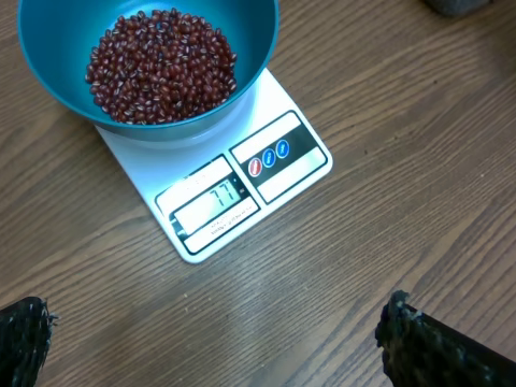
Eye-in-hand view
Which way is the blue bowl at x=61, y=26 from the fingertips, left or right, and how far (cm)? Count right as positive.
-11.5
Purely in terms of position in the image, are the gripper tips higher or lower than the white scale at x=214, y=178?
lower
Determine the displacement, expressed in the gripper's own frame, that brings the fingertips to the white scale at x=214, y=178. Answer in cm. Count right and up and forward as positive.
(-0.4, -4.1, 18.9)
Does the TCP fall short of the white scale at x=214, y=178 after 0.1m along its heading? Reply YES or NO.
YES
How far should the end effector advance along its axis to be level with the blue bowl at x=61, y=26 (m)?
0.209
